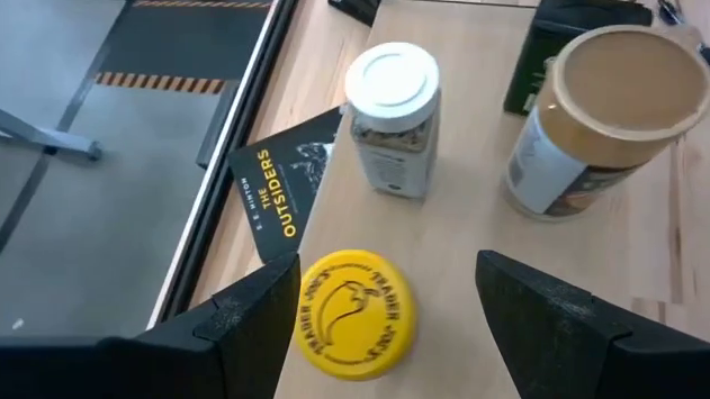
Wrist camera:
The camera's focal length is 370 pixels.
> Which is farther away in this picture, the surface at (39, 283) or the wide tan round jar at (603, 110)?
The surface at (39, 283)
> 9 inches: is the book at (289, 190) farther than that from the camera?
Yep
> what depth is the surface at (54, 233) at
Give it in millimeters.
1469 millimeters
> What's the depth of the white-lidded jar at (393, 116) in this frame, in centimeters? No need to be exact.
17 centimeters
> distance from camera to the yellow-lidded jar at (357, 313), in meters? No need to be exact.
0.14 meters
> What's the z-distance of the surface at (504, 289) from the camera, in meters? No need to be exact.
0.09 meters
